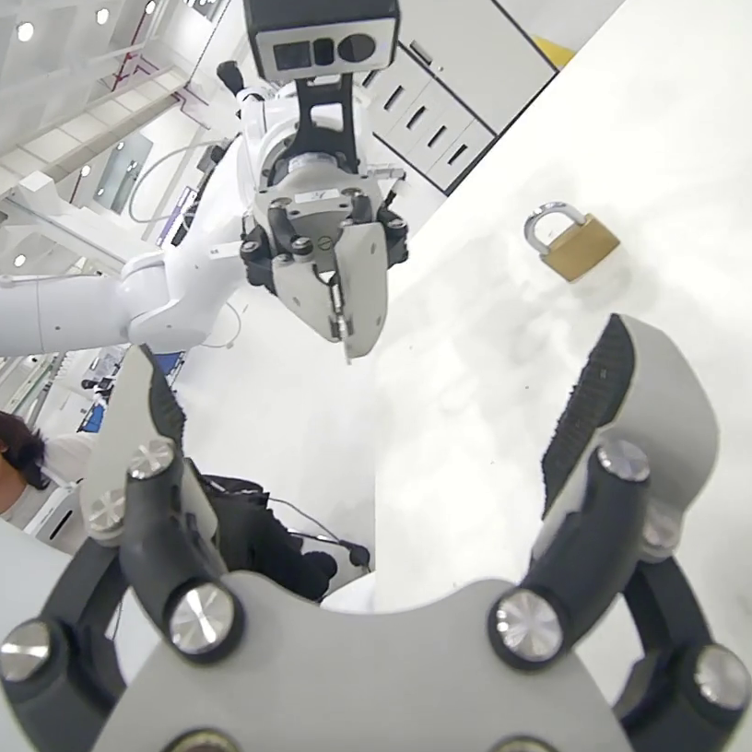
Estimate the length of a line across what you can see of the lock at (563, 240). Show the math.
Actual size ≈ 4.3 cm
Edge pixels: (543, 261), (589, 215)
Apparent size = √((589 - 543)² + (261 - 215)²) = 65 px
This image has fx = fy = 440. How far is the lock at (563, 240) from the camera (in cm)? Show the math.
Distance from the camera = focal length × actual size / apparent size = 440 × 4.3 / 65 = 29.1 cm
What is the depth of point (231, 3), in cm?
519.4
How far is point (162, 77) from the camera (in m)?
5.498
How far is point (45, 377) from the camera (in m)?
4.493
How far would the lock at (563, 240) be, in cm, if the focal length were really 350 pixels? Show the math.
Distance from the camera = focal length × actual size / apparent size = 350 × 4.3 / 65 = 23.2 cm
